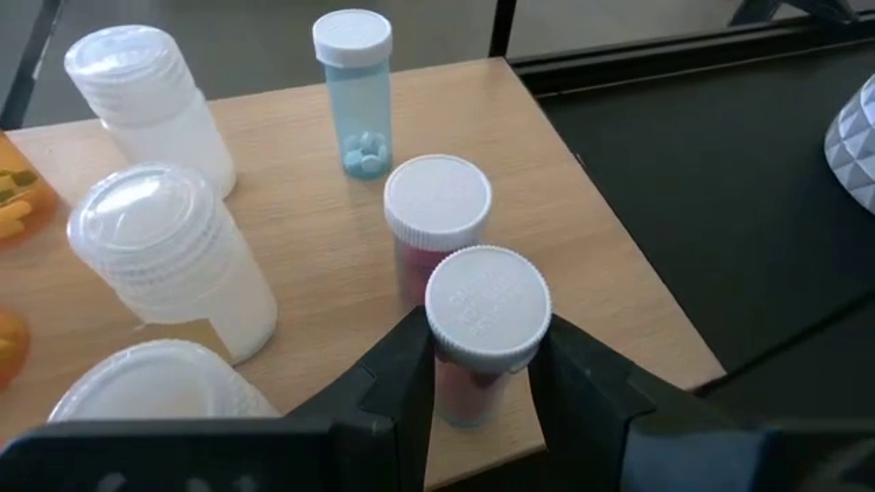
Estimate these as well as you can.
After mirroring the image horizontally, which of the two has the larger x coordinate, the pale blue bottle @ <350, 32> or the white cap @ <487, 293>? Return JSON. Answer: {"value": "the pale blue bottle"}
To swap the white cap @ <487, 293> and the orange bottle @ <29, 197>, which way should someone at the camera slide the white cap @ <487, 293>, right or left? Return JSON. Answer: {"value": "left"}
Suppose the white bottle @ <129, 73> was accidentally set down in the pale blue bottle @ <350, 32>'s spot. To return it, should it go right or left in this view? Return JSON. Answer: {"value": "left"}
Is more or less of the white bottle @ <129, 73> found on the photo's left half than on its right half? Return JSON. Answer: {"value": "more"}
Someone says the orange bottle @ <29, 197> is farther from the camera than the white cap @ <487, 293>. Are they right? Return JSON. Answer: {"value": "yes"}
